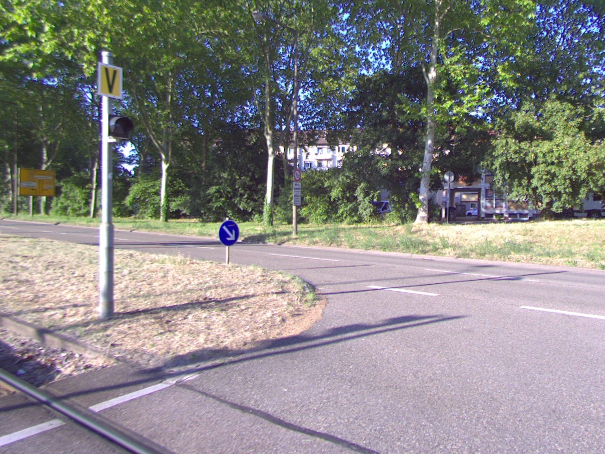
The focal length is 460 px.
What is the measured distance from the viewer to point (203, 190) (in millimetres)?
39305

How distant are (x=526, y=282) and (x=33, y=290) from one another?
31.6 feet

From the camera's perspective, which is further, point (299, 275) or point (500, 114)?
point (500, 114)

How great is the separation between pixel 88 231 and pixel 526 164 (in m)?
24.6

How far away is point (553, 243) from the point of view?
16270 mm

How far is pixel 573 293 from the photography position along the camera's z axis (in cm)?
854

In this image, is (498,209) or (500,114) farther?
(498,209)

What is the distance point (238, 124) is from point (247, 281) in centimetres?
3580

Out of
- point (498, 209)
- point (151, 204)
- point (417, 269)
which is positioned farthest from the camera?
point (498, 209)

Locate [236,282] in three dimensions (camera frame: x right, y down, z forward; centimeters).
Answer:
(-115, 95, 835)

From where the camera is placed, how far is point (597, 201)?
29.9 m

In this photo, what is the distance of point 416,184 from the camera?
27.7 metres

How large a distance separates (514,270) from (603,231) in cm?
683

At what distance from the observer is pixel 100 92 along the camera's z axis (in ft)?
19.6

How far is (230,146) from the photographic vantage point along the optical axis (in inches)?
1632

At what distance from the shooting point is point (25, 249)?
13.7 m

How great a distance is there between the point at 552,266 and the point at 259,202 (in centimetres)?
2755

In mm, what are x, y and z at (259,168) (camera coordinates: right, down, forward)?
(-3475, -4720, 38711)

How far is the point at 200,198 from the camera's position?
39.7 meters

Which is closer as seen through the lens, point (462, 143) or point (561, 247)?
point (561, 247)

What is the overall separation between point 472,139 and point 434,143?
405 cm

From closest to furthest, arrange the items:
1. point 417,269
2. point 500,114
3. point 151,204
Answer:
point 417,269 < point 500,114 < point 151,204

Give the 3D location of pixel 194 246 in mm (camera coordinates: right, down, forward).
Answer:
(-4197, 720, 18582)
